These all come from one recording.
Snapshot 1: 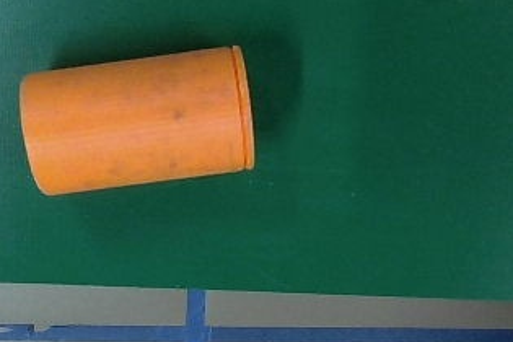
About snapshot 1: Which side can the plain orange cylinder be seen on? left
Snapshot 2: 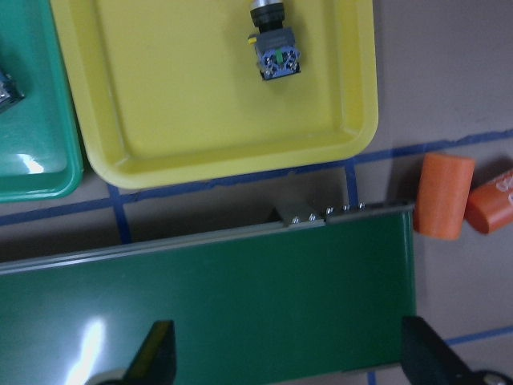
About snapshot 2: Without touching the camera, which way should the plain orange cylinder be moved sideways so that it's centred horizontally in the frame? left
